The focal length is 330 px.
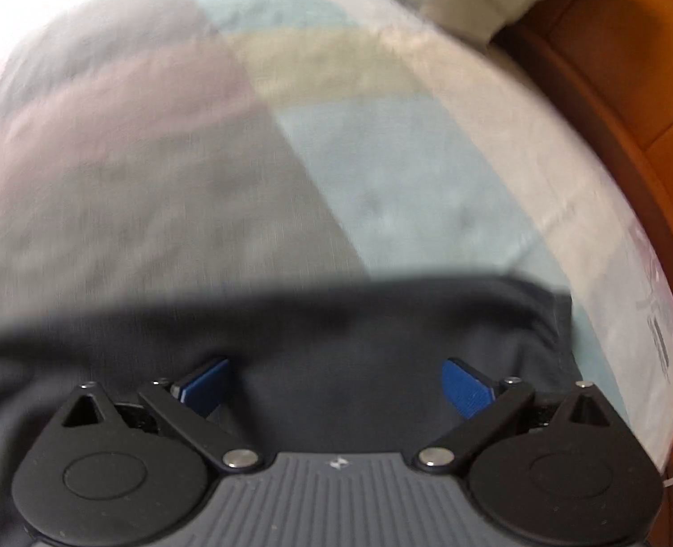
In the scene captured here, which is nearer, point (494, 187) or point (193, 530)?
point (193, 530)

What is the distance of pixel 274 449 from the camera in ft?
0.446

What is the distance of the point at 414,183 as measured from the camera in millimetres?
232

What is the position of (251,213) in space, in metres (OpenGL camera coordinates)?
(-0.049, 0.035, -0.186)

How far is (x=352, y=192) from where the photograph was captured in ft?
0.696

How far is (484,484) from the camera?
0.049 m

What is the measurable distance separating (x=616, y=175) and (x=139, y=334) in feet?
2.027

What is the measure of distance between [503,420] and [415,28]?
491 mm

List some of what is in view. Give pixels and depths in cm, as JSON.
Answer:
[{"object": "bed sheet", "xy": [208, 159], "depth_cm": 19.2}, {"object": "dark pants", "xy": [342, 320], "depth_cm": 16.9}]

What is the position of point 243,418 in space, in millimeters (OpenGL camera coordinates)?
(-43, -66, -138)

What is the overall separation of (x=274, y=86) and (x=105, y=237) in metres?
0.174

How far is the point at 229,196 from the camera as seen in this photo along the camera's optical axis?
0.186m

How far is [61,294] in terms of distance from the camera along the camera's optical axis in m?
0.135

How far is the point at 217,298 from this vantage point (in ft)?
0.518

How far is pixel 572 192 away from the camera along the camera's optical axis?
0.993 ft

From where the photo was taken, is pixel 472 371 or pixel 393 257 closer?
pixel 472 371

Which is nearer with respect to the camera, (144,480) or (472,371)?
(144,480)

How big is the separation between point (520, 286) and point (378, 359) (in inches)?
4.53
